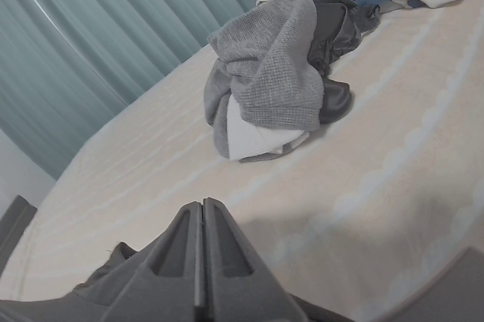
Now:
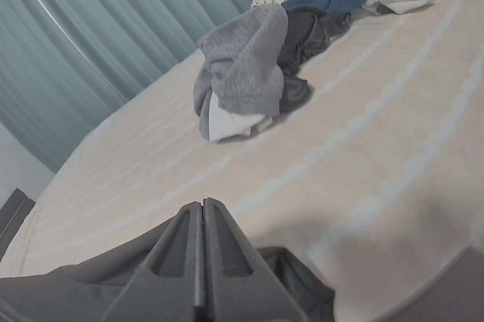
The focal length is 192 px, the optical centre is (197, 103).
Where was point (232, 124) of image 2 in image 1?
[259, 141]
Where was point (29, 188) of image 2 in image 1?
[31, 195]
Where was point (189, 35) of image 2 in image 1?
[193, 34]
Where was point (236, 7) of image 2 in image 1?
[240, 5]
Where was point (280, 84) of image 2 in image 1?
[319, 89]
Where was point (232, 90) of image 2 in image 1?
[262, 98]
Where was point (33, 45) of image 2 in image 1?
[31, 48]
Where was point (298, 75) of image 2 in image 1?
[332, 77]
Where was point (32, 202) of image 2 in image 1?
[34, 209]
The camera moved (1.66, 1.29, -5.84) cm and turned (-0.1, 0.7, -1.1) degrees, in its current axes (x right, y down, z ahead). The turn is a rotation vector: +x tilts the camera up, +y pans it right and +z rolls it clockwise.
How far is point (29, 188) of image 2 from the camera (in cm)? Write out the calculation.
Match in image 1: (31, 195)
Lens distortion: too large to triangulate
Estimated depth ≈ 171.8 cm
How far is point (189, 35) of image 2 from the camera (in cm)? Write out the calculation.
Match in image 1: (193, 34)
Lens distortion: small
With the camera's turn undone = (193, 34) rotated by (0.1, -0.7, 1.1) degrees = (192, 34)
Parallax in x = 192 − 189 = 3 px, too small to triangulate
Estimated depth ≈ 144.4 cm
